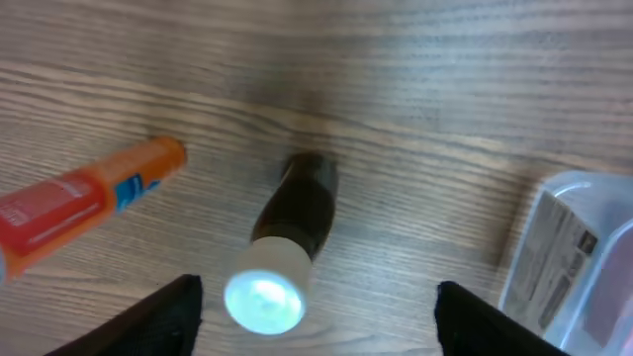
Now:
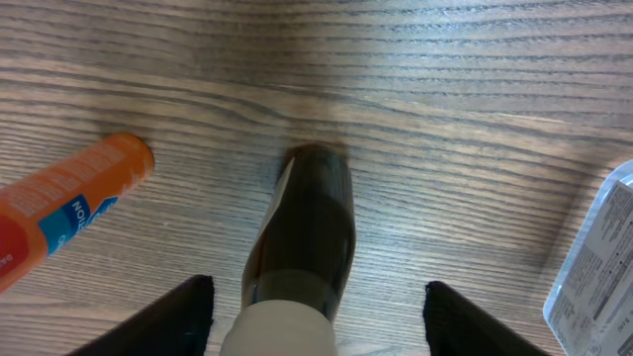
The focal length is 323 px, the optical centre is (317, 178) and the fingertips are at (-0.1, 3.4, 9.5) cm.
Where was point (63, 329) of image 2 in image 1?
[91, 303]
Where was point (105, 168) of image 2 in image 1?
[153, 158]
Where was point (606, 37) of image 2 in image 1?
[529, 81]
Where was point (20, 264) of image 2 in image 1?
[98, 213]
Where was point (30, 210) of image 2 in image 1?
[109, 177]
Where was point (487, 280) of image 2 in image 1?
[451, 275]
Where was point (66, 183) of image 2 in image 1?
[130, 164]
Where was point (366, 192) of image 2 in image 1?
[351, 193]
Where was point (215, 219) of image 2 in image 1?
[229, 209]
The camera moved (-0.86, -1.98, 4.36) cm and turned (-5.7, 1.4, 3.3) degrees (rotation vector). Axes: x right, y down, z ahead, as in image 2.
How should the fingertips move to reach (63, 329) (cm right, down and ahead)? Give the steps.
Match in image 1: (91, 303)
Lens distortion: small
With the camera's turn undone = (91, 303) rotated by (5.7, -1.4, -3.3) degrees = (94, 282)
Disparity in y = 282 - 329 = -47 px
Pixels from centre = 282 - 178 = 104 px
Depth = (focal length · move down - pixels from centre · move ahead) / disparity = (323 · (-1.98) - 104 · 4.36) / (-47) = (-639.54 - 453.44) / (-47) = -1092.98 / (-47) = 23.3 cm
Right of the camera ≈ -18.6 cm
Down from the camera ≈ 11.0 cm
From the fingertips = (right, down, depth) - fingertips = (-18.6, 11.0, 23.3) - (-0.1, 3.4, 9.5) = (-18.5, 7.6, 13.8) cm
Between the fingers? no
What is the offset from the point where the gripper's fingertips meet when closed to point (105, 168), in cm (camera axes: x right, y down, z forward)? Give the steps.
Match in image 1: (153, 158)
Lens distortion: small
With the camera's turn undone = (153, 158) rotated by (5.7, -1.4, -3.3) degrees = (139, 135)
Disparity in x = 139 - 105 = 34 px
Pixels from centre = 139 - 317 = -178 px
Depth = (focal length · move right - pixels from centre · move ahead) / disparity = (323 · (-0.86) - (-178) · 4.36) / 34 = (-277.78 - (-776.08)) / 34 = 498.3 / 34 = 14.7 cm
Right of the camera = (x - centre x) · depth / focal length = (105 - 317) · 14.7 / 323 = -9.6 cm
Down from the camera = (y - centre y) · depth / focal length = (168 - 178) · 14.7 / 323 = -0.5 cm
From the fingertips = (right, down, depth) - fingertips = (-9.6, -0.5, 14.7) - (-0.1, 3.4, 9.5) = (-9.5, -3.9, 5.2) cm
Between the fingers? no
